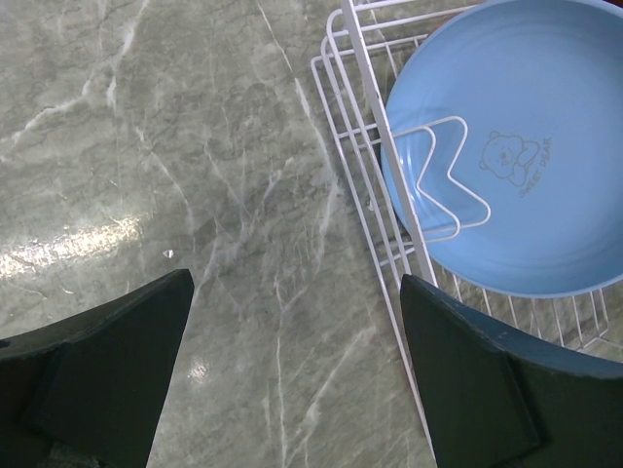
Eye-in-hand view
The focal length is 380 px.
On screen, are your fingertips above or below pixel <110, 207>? Below.
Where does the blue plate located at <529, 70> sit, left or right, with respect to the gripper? Right.
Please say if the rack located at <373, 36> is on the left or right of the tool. Right.
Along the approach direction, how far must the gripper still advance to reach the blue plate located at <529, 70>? 16 centimetres.
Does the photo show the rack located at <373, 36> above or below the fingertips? Above.
